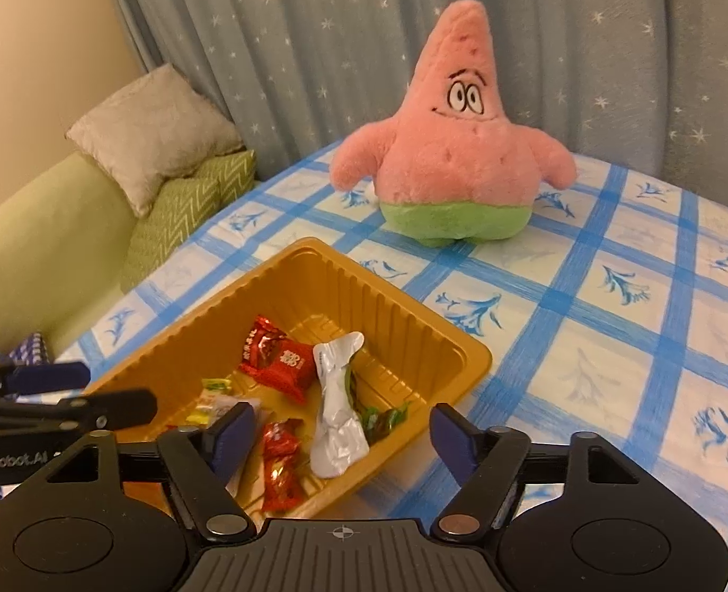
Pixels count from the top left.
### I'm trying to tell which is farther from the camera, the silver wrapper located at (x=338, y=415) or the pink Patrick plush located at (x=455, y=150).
the pink Patrick plush

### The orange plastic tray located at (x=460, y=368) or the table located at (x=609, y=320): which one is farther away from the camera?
the table

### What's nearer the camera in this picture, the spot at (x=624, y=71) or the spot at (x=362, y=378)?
the spot at (x=362, y=378)

